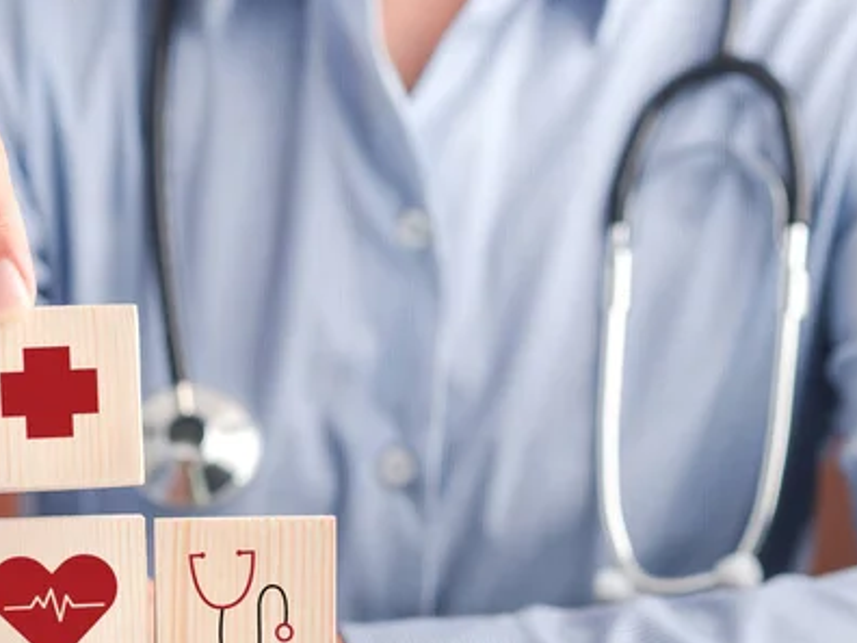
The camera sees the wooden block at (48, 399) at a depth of 52.4 centimetres.
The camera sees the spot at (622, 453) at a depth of 80.9 centimetres.
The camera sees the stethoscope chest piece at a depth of 78.1 centimetres.
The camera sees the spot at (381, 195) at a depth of 81.4 centimetres.
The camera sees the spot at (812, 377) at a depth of 84.2 centimetres.
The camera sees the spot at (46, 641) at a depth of 52.4 centimetres.
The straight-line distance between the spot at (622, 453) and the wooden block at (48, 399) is 33.1 centimetres.
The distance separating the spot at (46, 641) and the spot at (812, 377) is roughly 40.6 centimetres.
